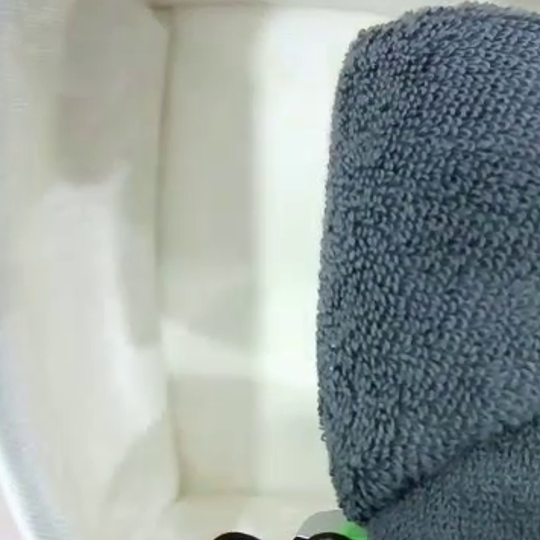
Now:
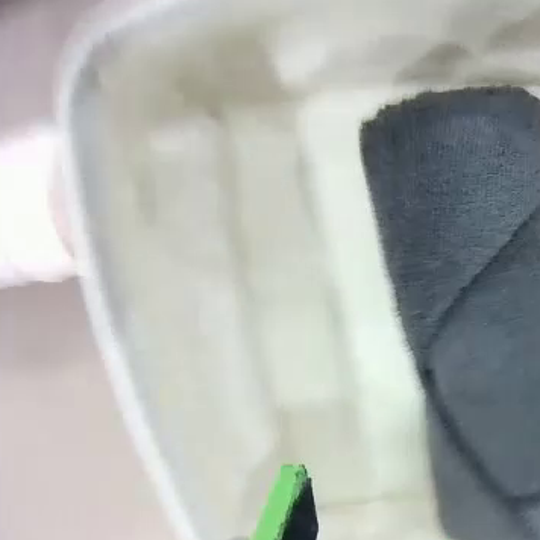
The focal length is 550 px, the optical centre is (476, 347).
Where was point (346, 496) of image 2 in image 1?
[233, 483]
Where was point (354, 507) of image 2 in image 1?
[240, 496]
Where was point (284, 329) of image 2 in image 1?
[188, 284]
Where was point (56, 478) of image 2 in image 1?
out of view
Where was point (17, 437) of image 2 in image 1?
out of view
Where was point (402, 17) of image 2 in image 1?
out of view
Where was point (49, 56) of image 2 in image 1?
out of view
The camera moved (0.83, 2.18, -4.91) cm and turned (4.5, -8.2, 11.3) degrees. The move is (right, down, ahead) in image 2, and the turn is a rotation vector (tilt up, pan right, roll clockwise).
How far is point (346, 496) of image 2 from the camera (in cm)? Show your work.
In image 1: (233, 483)
Lens distortion: too large to triangulate
Depth ≈ 32.6 cm
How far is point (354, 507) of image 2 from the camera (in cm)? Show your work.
In image 1: (240, 496)
Lens distortion: too large to triangulate
Depth ≈ 32.5 cm
